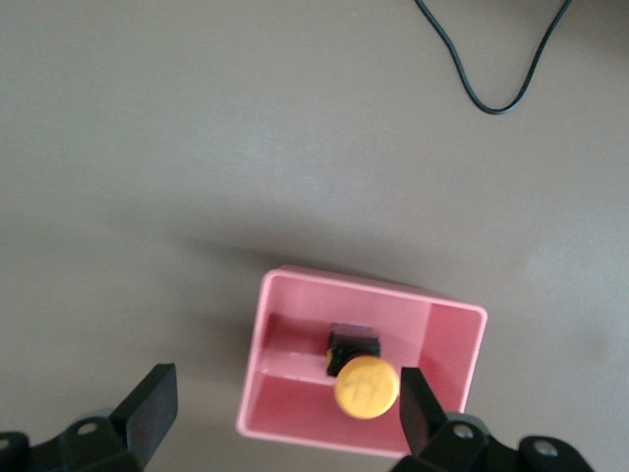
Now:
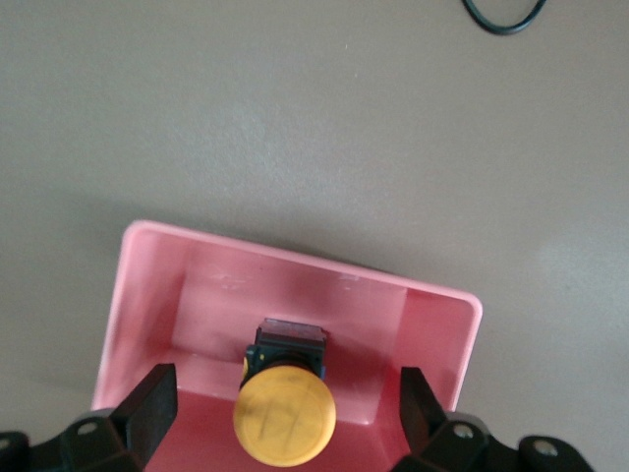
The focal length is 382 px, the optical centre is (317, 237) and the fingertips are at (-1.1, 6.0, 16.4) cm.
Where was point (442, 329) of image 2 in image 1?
[460, 329]
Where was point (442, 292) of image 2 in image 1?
[458, 305]
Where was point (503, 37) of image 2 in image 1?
[495, 116]
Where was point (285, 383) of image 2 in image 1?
[367, 367]
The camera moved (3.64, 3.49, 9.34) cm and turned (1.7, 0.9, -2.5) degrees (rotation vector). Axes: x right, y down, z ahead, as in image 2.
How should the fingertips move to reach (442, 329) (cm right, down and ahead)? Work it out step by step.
Same point in image 1: (460, 329)
Lens distortion: small, but the point shifts too little to triangulate reliably
Depth by eye ≈ 18.2 cm
Right of the camera = (x − centre x) × depth ÷ focal length = (442 − 317) × 18.2 ÷ 382 = 6.0 cm
Down from the camera = (y − centre y) × depth ÷ focal length = (329 − 237) × 18.2 ÷ 382 = 4.4 cm
From the fingertips = (right, down, depth) − fingertips = (6.0, 4.4, 18.2) − (-1.1, 6.0, 16.4) = (7.1, -1.6, 1.8) cm
Would closing now pinch that exact spot? no
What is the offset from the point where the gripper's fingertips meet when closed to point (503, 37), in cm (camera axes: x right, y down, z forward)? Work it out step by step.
Same point in image 1: (495, 116)
Lens distortion: small
With the camera's turn undone = (495, 116) rotated by (-1.7, -0.9, 2.5) degrees = (491, 137)
Parallax in y = 137 − 37 = 100 px
Pixels from centre = 137 − 237 = -100 px
Depth = (focal length × move down − pixels from centre × move ahead) ÷ parallax = (382 × 3.49 − (-100) × 9.34) ÷ 100 = (1333.18 − (-934)) ÷ 100 = 2267.18 ÷ 100 = 22.7 cm
Right of the camera ≈ 11.2 cm
Down from the camera ≈ -12.1 cm
From the fingertips = (right, down, depth) − fingertips = (11.2, -12.1, 22.7) − (-1.1, 6.0, 16.4) = (12.3, -18.1, 6.3) cm
Would closing now pinch that exact spot? no
